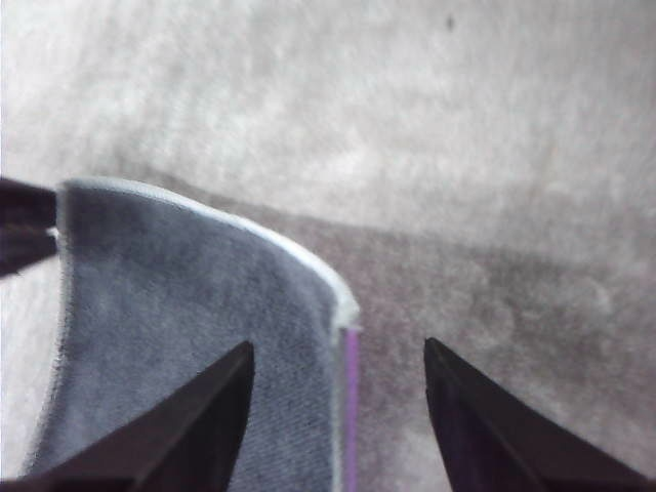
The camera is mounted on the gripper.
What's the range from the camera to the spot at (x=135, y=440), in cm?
7.7
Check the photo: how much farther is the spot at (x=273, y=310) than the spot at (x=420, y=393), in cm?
4.2
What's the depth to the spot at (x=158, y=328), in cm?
22.7
